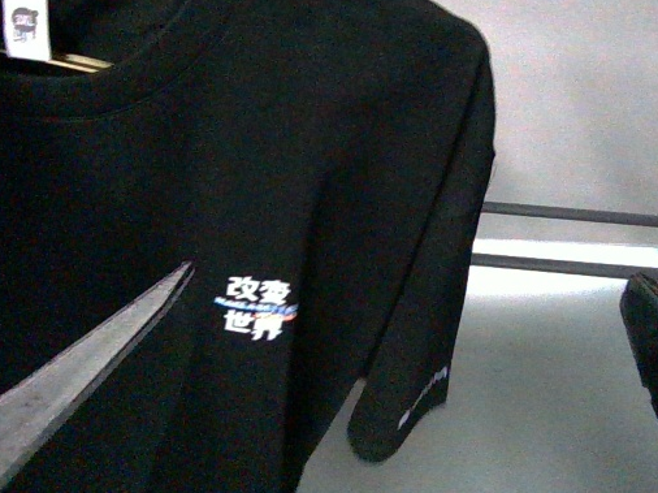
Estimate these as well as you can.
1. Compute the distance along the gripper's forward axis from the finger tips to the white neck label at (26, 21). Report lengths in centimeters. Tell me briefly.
Approximately 15.8 centimeters.
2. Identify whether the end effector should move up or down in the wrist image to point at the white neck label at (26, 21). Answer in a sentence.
That's a move up.
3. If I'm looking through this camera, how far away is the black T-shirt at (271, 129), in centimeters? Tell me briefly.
About 25.2 centimeters from the camera.
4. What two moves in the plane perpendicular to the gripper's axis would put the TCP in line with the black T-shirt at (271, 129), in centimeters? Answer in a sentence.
The gripper should go 5.3 centimeters to the left and 3.4 centimeters down.
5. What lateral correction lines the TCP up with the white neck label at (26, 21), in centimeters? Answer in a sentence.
My estimate is 15.9 centimeters to the left.
